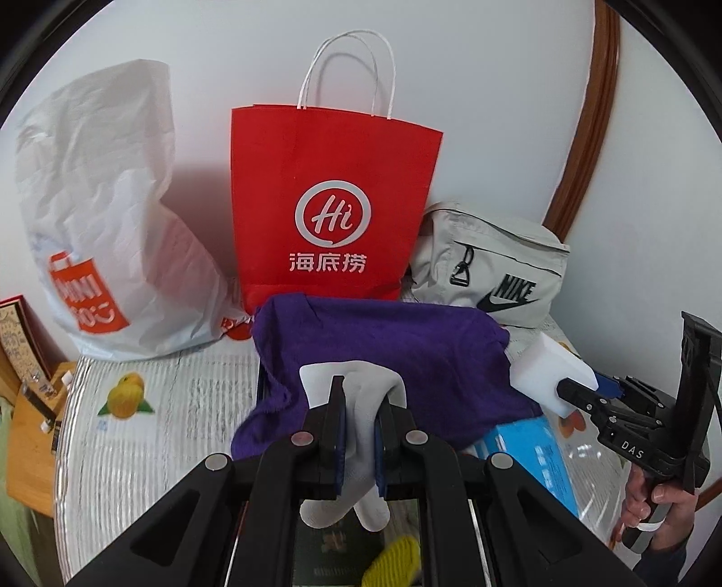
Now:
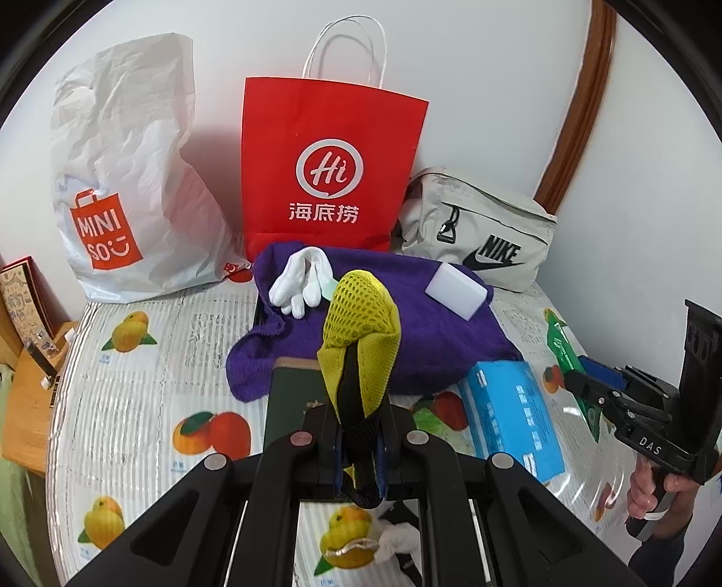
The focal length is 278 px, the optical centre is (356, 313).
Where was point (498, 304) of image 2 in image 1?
[513, 345]
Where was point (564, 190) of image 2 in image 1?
[575, 211]
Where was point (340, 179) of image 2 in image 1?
[345, 226]
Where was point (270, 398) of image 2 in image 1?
hidden
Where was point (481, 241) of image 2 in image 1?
[496, 282]
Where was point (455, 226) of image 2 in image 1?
[468, 268]
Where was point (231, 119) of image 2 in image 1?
[218, 154]
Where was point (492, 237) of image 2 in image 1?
[507, 277]
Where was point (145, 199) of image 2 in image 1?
[123, 265]
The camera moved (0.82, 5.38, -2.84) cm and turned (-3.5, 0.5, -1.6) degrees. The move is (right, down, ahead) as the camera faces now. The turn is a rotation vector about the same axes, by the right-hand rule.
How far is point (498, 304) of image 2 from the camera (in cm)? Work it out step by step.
Same point in image 1: (513, 345)
Lens distortion: too large to triangulate
Depth ~ 46.4 cm
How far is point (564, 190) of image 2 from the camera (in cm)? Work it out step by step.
Same point in image 1: (575, 211)
Lens distortion: too large to triangulate
Depth ~ 52.9 cm
